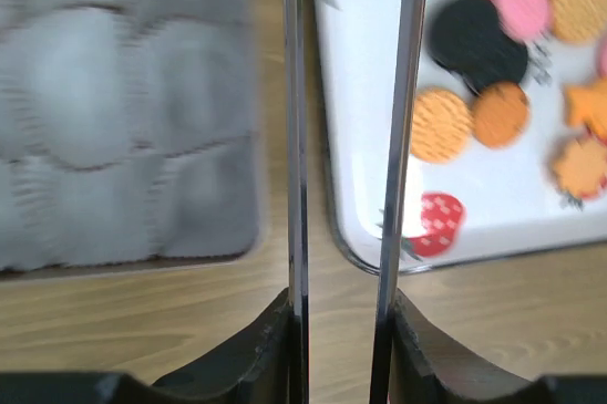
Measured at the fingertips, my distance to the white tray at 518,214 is 0.223 m.
